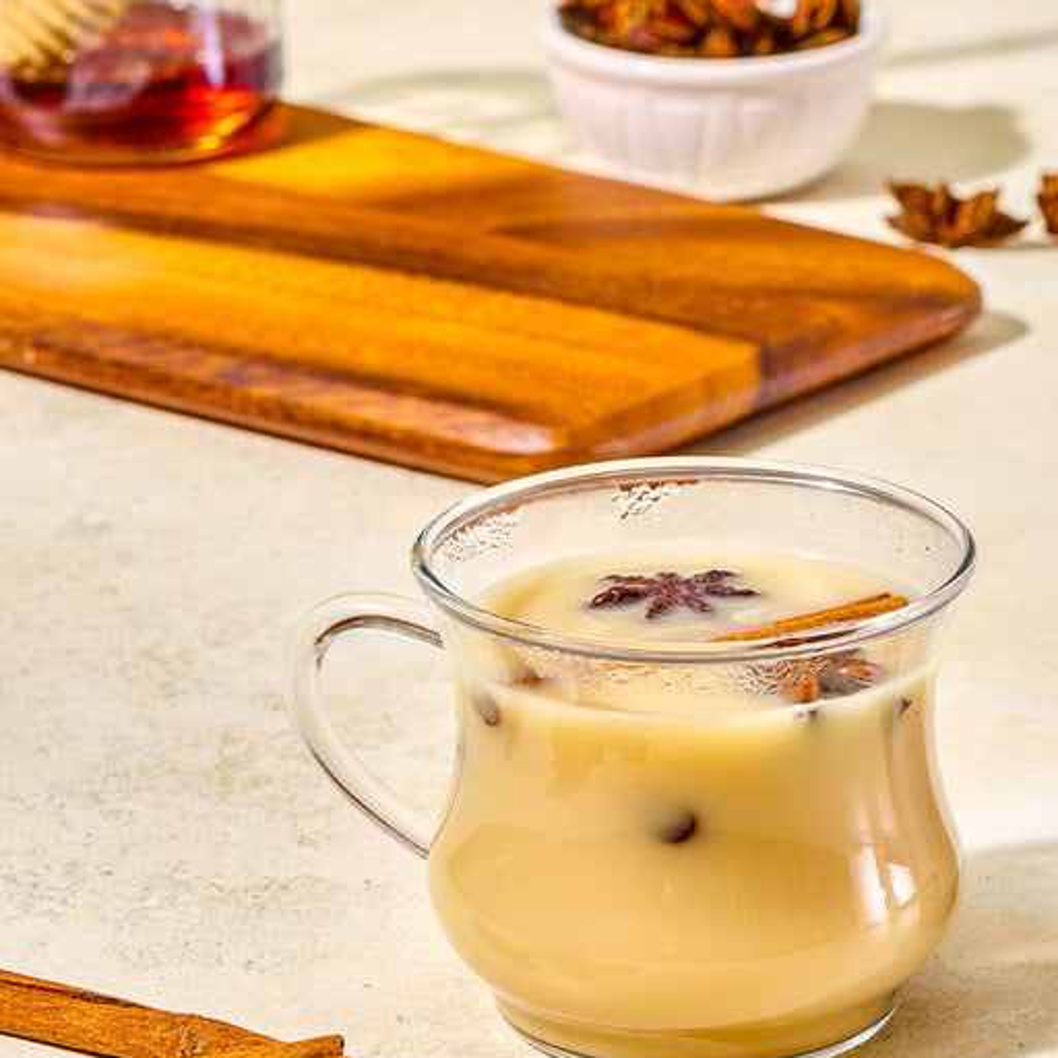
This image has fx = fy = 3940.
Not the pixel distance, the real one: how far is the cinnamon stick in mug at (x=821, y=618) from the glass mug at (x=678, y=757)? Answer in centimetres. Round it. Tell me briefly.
Around 4 centimeters, point to point.
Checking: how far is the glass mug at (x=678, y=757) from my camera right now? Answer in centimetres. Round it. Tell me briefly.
Estimated at 57 centimeters.
